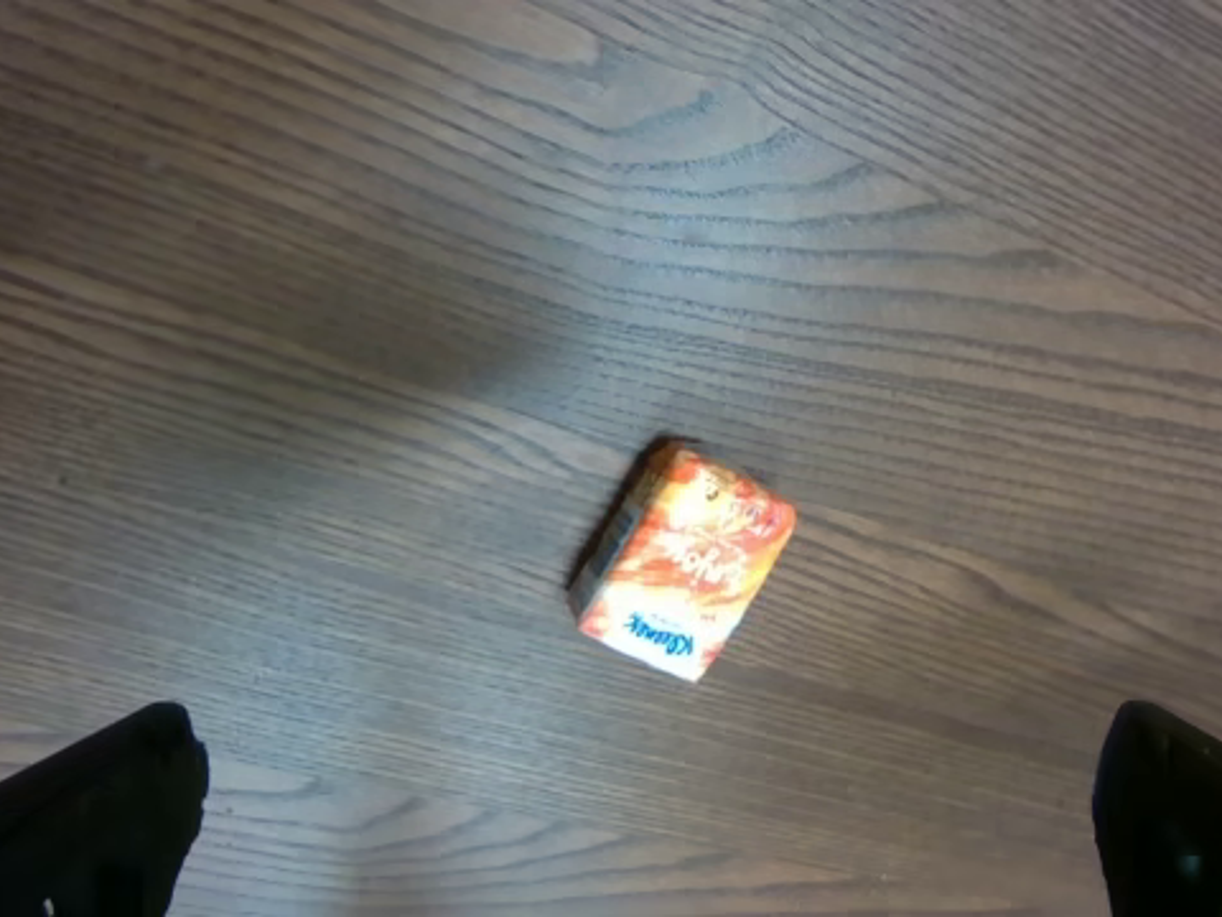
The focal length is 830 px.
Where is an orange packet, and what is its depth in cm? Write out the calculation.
Pixel: (696, 533)
Endpoints: (626, 654), (732, 471)
Span in pixels = sqrt((732 - 626)**2 + (654 - 471)**2) = 211 px
True span ~ 7.5 cm
Depth = focal length * true span / span in pixels = 830 * 7.5 / 211 = 29.5 cm
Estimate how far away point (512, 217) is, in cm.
26.7
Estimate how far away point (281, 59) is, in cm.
24.2
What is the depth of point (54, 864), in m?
0.071
